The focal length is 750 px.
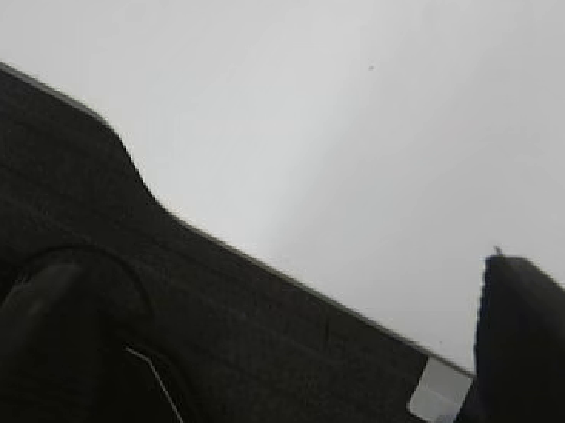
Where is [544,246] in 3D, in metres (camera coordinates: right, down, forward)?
(0.114, 0.015, 0.328)

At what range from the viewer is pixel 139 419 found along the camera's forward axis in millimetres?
859

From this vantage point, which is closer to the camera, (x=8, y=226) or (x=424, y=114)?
(x=424, y=114)

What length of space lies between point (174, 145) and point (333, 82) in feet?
0.254

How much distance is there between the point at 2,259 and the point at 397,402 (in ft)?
1.727

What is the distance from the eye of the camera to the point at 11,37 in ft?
1.137

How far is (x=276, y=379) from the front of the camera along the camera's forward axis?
94.5cm

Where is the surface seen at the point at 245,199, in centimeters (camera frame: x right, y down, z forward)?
(-1.6, -0.5, 33.3)

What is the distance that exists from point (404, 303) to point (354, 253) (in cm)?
3.0

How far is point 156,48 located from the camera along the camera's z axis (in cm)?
34.5

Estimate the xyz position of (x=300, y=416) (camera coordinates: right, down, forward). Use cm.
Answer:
(2.3, 24.8, 93.7)

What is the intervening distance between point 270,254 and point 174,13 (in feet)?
0.400

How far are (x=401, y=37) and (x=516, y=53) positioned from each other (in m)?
0.054

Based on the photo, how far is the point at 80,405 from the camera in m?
0.115

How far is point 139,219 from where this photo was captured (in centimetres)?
98.3

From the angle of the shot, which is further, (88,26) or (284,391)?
(284,391)

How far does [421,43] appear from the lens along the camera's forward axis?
1.138 ft

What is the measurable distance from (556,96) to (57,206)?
0.767m

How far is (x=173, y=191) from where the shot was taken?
33.3cm

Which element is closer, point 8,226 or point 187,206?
point 187,206

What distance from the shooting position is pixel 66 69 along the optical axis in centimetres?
34.3
